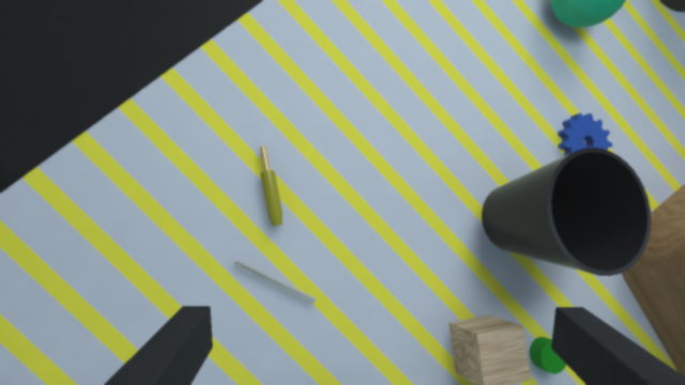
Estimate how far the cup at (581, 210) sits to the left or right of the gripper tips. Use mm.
163 millimeters to the right
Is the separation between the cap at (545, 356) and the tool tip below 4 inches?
No
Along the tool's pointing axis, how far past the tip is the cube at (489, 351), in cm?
12.5 centimeters
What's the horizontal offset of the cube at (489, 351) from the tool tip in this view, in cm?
8.5 centimeters to the right
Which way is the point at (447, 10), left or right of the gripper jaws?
Right
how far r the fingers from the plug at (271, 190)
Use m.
0.159 meters
